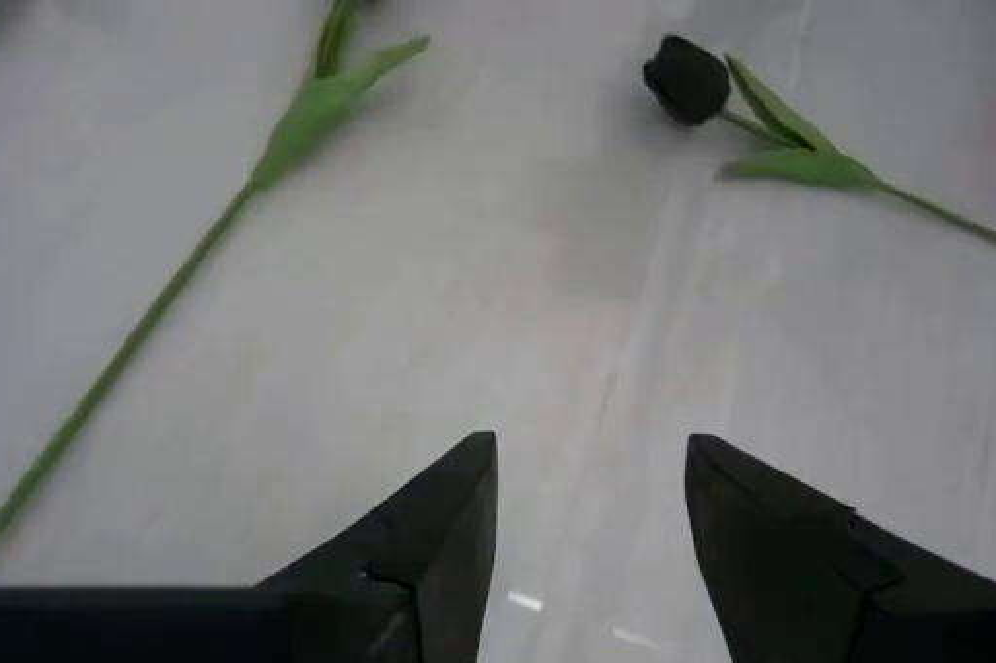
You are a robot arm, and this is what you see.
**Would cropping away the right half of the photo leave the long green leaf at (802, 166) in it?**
no

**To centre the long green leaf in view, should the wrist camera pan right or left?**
right

